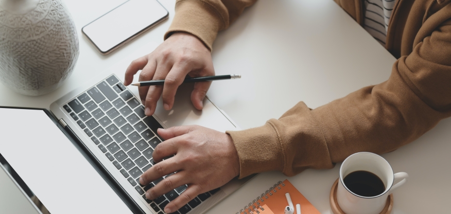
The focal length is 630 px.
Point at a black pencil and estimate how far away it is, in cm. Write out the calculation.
Position in the image: (190, 80)
Opposite edges: (131, 84), (240, 76)
Size in pixels = sqrt((240 - 131)^2 + (84 - 76)^2) = 109 px
Actual size ≈ 18.0 cm
Distance = focal length * actual size / size in pixels = 630 * 18.0 / 109 = 104.0 cm
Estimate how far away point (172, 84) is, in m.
1.015
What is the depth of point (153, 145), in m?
0.980
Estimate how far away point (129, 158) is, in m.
0.967
